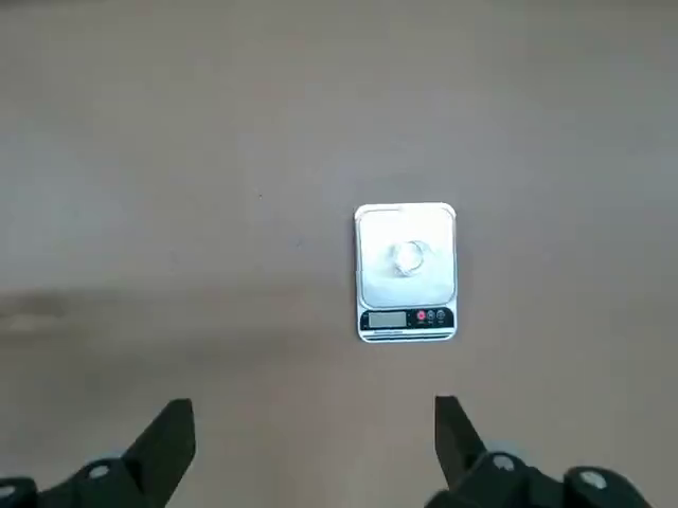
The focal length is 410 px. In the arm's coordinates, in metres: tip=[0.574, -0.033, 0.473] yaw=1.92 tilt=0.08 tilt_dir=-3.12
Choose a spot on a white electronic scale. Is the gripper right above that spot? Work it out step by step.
White electronic scale: at (406, 271)
Spot straight below the gripper: (328, 279)
Gap right in the image ≈ 0.112 m
Gap up in the image ≈ 0.012 m
Image right, in the arm's axes = (cos(yaw), sin(yaw)) = (cos(1.92), sin(1.92)) = (-0.342, 0.940)
Image up, in the arm's axes = (-sin(yaw), cos(yaw)) = (-0.940, -0.342)
Move = gap right × image right + gap up × image up = 0.112 × (-0.342, 0.940) + 0.012 × (-0.940, -0.342) = (-0.050, 0.101) m
New position = tip + move = (0.574, -0.033) + (-0.050, 0.101) = (0.524, 0.068) m
Distance to move = √((-0.050)² + 0.101²) = 0.113 m
Lined up (within 0.02 m)? 0.113 ≥ 0.02, so no
